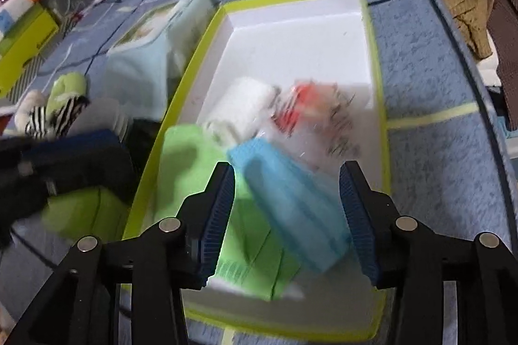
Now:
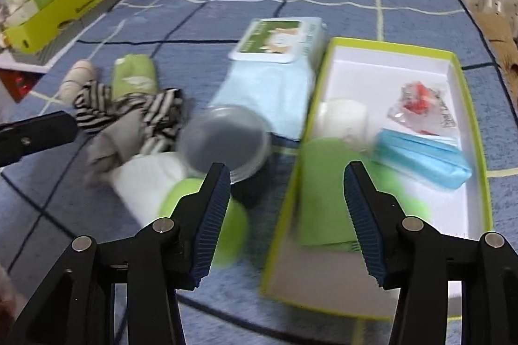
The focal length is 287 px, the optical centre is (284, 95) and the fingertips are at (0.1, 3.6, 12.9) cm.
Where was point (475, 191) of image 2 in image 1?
[376, 150]
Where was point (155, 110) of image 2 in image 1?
[61, 119]
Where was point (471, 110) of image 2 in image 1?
[371, 44]
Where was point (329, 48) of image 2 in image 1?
[217, 18]
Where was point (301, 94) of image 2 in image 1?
[160, 74]
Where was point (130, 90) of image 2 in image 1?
[56, 107]
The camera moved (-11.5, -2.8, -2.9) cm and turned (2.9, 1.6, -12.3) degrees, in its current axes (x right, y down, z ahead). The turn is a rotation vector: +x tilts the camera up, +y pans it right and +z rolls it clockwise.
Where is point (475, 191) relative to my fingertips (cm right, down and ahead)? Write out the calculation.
Same point in image 1: (376, 150)
Lens distortion: too large to triangulate
Depth by eye ≈ 18.8 cm
Right of the camera ≈ 15.6 cm
Down from the camera ≈ 7.9 cm
Offset = (right, down, depth) - fingertips = (15.6, 7.9, 18.8) - (0.1, 3.6, 12.9) = (15.5, 4.3, 5.9) cm
Is that point where the fingertips would close? no
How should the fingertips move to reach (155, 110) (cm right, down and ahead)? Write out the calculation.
Same point in image 1: (61, 119)
Lens distortion: too large to triangulate
Depth by eye ≈ 25.0 cm
Right of the camera ≈ -12.2 cm
Down from the camera ≈ 1.5 cm
Offset = (right, down, depth) - fingertips = (-12.2, 1.5, 25.0) - (0.1, 3.6, 12.9) = (-12.3, -2.1, 12.1) cm
Is that point where the fingertips would close? no
